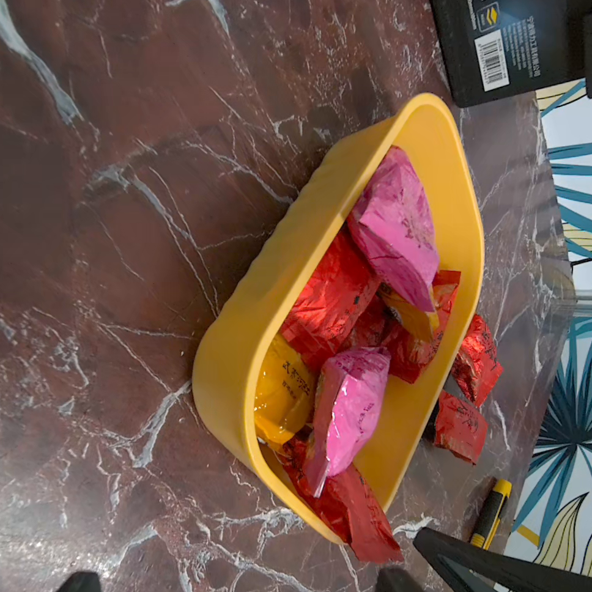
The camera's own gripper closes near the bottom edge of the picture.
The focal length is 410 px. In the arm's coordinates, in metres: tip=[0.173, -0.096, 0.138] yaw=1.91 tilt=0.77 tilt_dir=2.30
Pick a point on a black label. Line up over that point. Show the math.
Black label: at (490, 48)
Spot straight below the gripper: (49, 428)
Offset right in the image: about 0.353 m
Offset up in the image: about 0.232 m
Image right, in the arm's axes = (cos(yaw), sin(yaw)) = (cos(1.91), sin(1.91)) = (-0.333, 0.943)
Image up, in the arm's axes = (-sin(yaw), cos(yaw)) = (-0.943, -0.333)
Move = offset right * image right + offset up * image up = 0.353 * (-0.333, 0.943) + 0.232 * (-0.943, -0.333) = (-0.336, 0.256) m
Target = tip + move = (0.173, -0.096) + (-0.336, 0.256) = (-0.163, 0.160) m
Distance to move = sqrt((-0.336)^2 + 0.256^2) = 0.422 m
Already lined up (within 0.02 m)? 0.422 >= 0.02, so no
